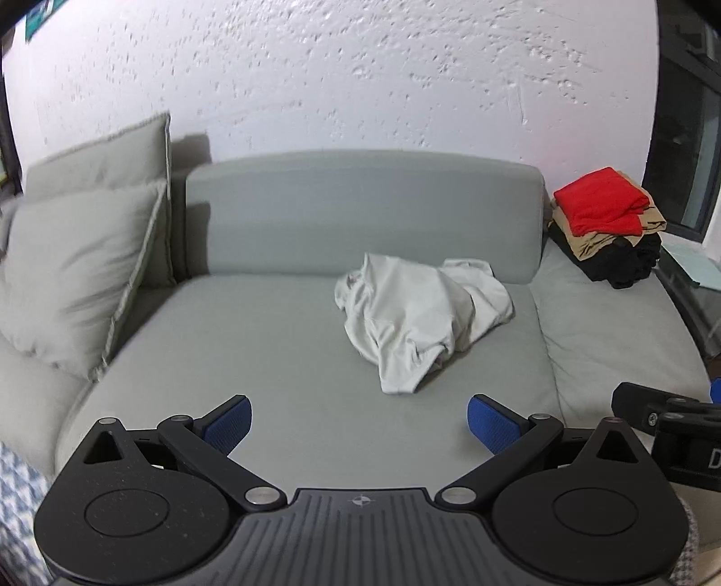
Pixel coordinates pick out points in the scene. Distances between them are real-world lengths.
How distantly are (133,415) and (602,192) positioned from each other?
38.55 inches

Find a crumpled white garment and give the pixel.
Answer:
[416, 315]

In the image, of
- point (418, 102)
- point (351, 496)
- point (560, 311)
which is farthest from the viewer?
point (418, 102)

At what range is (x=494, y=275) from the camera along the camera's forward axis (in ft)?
2.25

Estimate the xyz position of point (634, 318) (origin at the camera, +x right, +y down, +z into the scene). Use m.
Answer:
(0.479, -0.001, 0.450)

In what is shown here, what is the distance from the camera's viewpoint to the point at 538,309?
60.8 centimetres

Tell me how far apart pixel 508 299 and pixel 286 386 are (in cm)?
42.4

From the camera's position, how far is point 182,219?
2.507ft

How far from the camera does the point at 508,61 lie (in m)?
0.54

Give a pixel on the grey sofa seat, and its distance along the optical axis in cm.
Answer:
[253,342], 56.1 cm

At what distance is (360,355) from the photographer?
52.4 centimetres

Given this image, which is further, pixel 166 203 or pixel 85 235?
pixel 166 203

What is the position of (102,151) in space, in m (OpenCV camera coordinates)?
(-0.741, -0.476, 0.645)

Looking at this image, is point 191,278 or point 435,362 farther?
point 191,278

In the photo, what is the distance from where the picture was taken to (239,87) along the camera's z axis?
0.66m

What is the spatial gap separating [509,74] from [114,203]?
95.7 cm

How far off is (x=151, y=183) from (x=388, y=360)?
661 millimetres

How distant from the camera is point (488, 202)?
645 mm

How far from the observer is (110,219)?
572mm
